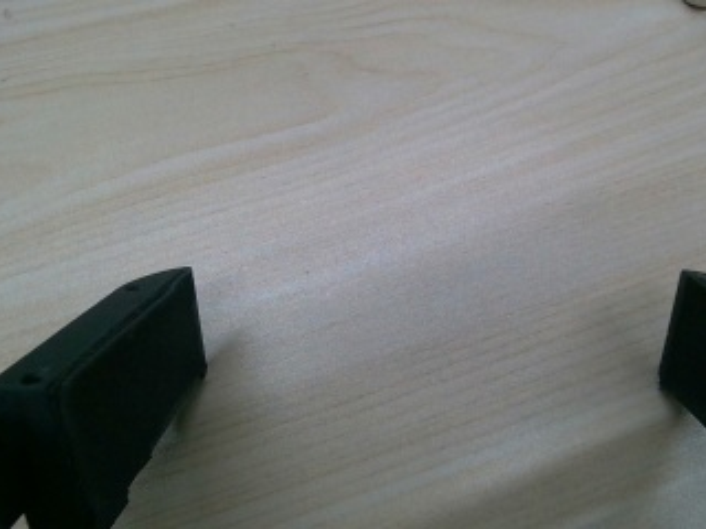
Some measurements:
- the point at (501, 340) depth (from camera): 10 cm
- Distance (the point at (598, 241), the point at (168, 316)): 9 cm
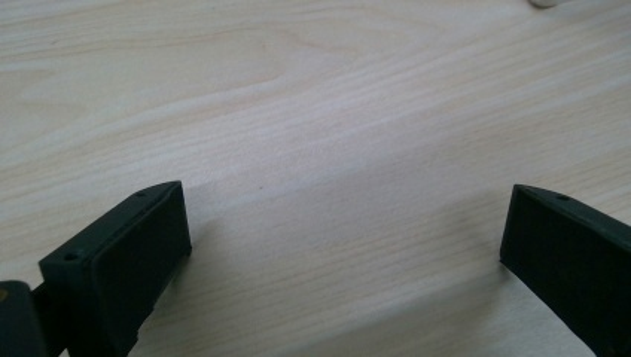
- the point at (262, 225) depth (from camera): 10 cm
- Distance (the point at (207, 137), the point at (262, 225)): 4 cm
